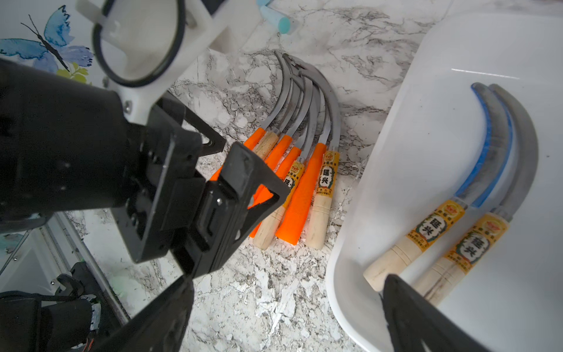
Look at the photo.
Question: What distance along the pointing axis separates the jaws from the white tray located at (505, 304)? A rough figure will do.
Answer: 6 centimeters.

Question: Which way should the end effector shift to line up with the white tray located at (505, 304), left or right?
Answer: Right.

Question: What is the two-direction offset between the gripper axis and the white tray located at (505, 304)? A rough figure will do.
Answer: 23 centimeters right; 11 centimeters down.

